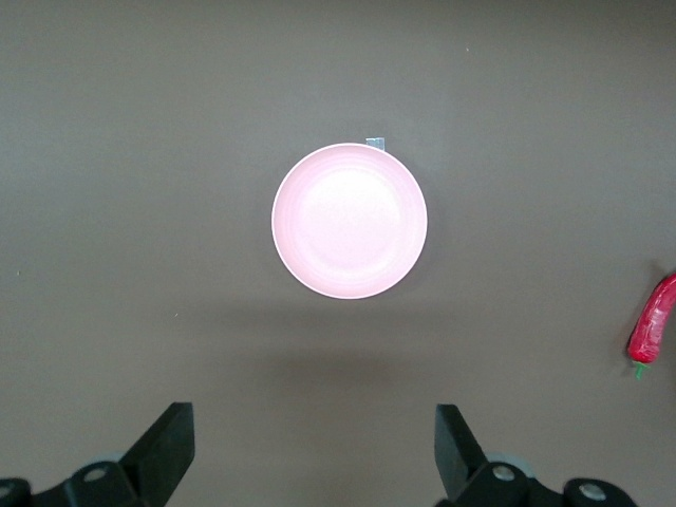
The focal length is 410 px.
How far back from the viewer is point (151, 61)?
1.737ft

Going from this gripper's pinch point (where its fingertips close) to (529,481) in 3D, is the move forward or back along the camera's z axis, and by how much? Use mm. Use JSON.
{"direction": "back", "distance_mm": 63}

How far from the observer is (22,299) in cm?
56.2

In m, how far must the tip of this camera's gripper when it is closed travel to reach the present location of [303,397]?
0.430

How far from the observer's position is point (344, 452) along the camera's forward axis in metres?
0.578

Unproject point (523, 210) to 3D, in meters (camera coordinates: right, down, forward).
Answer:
(0.242, -0.063, 0.543)

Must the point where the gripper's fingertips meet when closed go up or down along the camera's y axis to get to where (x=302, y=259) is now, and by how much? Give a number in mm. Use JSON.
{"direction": "up", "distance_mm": 61}

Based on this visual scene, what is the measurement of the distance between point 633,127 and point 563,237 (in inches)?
6.55

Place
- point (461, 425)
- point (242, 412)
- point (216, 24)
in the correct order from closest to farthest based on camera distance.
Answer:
point (461, 425) < point (216, 24) < point (242, 412)

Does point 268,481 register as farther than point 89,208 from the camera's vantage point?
Yes

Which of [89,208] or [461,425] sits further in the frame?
[89,208]

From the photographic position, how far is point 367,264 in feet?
1.782

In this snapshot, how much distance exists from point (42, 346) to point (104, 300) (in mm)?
113

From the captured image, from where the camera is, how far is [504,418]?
1.868ft

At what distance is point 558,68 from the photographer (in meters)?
0.526

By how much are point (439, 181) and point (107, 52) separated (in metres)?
0.466

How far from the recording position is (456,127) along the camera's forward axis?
1.753 feet

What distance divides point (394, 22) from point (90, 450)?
722 mm

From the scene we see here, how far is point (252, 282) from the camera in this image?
1.822 ft

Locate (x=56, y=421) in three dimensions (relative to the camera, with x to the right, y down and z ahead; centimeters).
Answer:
(-40.6, 23.4, 57.8)

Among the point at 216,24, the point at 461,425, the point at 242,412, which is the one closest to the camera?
the point at 461,425

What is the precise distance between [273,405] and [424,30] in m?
0.542

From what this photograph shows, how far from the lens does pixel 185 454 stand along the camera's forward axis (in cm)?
14.4

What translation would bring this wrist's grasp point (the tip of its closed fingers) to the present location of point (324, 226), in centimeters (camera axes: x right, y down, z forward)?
(-1.1, -10.4, 37.4)

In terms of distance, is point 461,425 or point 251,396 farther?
point 251,396

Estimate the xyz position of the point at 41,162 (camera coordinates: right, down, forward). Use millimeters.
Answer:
(-401, -129, 543)

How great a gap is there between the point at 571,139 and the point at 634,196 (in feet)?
0.373
